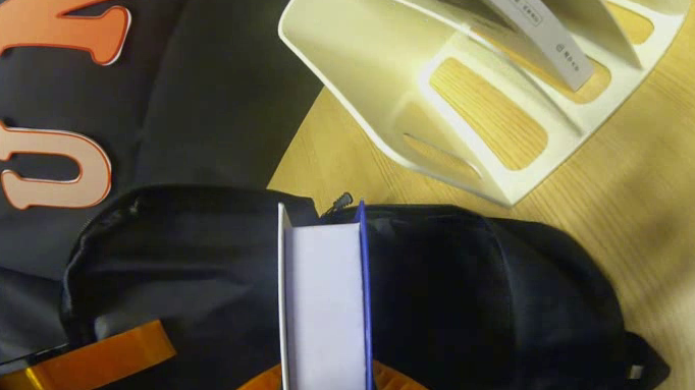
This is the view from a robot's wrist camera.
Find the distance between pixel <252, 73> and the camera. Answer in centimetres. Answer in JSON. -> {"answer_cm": 54.6}
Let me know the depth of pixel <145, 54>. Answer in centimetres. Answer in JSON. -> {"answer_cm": 42.7}
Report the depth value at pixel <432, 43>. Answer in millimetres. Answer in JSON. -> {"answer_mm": 343}
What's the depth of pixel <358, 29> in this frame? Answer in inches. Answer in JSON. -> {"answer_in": 12.5}
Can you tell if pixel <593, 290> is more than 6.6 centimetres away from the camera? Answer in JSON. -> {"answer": true}
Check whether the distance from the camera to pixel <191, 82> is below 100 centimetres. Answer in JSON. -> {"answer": true}
